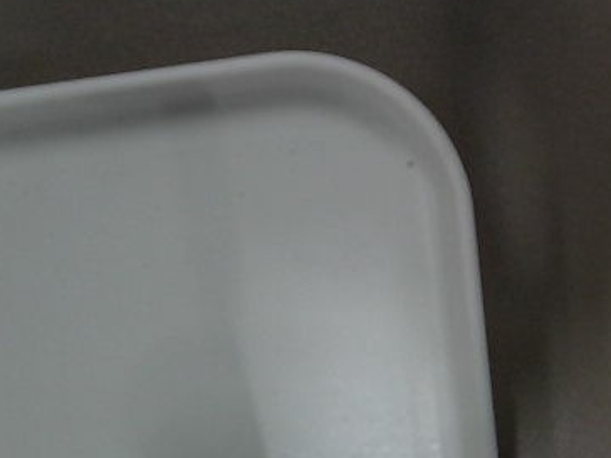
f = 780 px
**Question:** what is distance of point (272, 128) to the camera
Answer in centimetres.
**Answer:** 15.7

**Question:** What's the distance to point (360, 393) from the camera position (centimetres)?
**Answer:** 16.9

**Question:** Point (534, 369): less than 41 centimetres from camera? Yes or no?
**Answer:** Yes.

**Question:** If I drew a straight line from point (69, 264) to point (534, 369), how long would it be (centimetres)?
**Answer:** 10.2

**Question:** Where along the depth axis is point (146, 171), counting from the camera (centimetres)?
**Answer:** 15.9

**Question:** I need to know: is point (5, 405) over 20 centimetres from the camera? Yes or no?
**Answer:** No.

